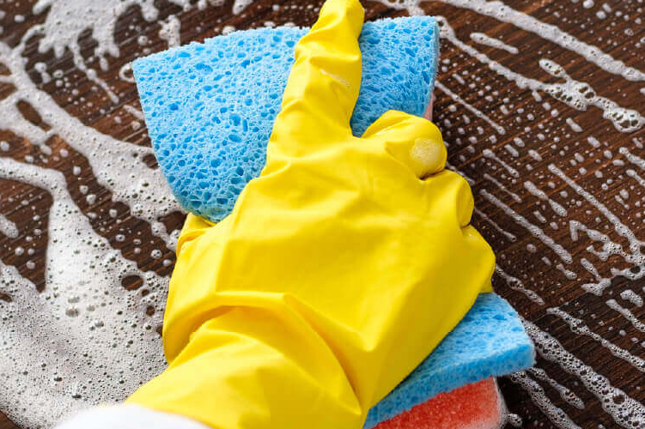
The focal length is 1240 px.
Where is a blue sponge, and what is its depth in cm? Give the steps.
Location: (233, 154)
Edges: (192, 45), (514, 371)
Apparent span = √((514 - 192)² + (371 - 45)²) = 458 px
Real span ≈ 18.0 cm
Depth = focal length · real span / apparent span = 1240 · 18.0 / 458 = 48.7 cm
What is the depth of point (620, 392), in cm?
49.7
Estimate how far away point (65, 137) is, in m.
0.548
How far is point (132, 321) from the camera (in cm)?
51.4
